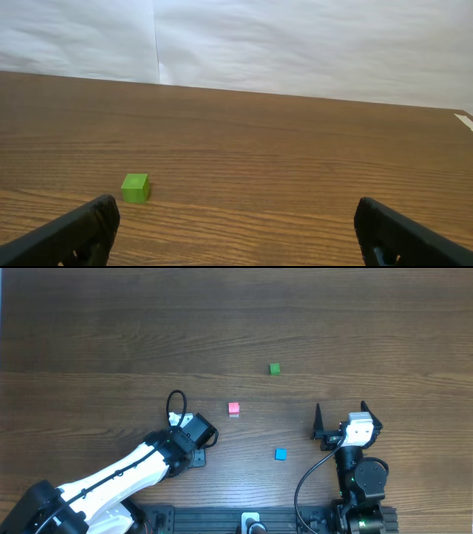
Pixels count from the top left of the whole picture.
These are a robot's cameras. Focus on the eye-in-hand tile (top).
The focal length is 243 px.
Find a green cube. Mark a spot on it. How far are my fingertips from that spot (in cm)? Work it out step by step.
Where the fingertips would meet: pixel (235, 210), depth ≈ 9.9 cm
Green cube: pixel (136, 187), depth ≈ 29.9 cm
Forward = object depth - fingertip depth = 29.9 - 9.9 = 20.0 cm
Right of the fingertips ≈ -12.3 cm
Down from the fingertips ≈ 3.5 cm
Straight-line distance = √(forward² + right² + down²) = √(20.0² + (-12.3)² + 3.5²) = 23.7 cm
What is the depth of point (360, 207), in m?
0.095
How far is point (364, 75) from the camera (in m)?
0.596
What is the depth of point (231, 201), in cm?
32.1
